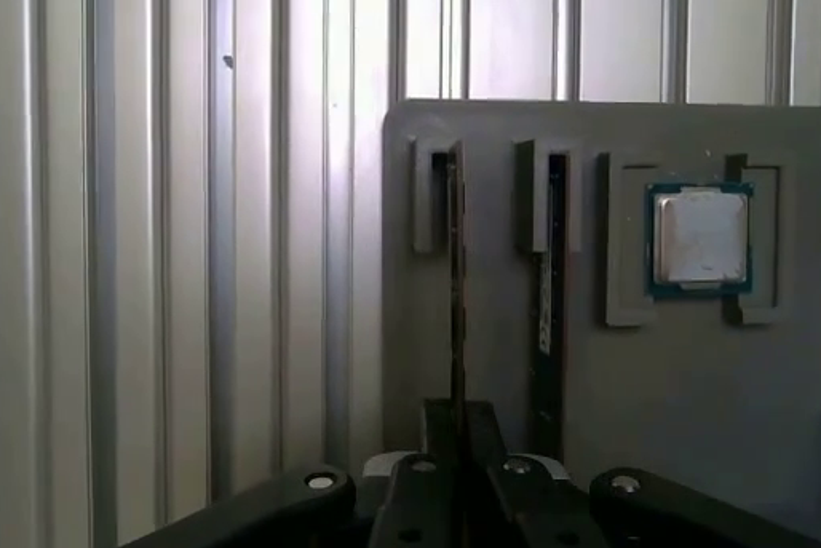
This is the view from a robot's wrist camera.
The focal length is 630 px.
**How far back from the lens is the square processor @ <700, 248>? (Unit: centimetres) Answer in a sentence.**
From where the picture was taken, the square processor @ <700, 248> is about 20.4 centimetres away.

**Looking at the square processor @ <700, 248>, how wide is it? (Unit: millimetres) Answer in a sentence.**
A grasp on the square processor @ <700, 248> requires a jaw opening of about 34 millimetres.

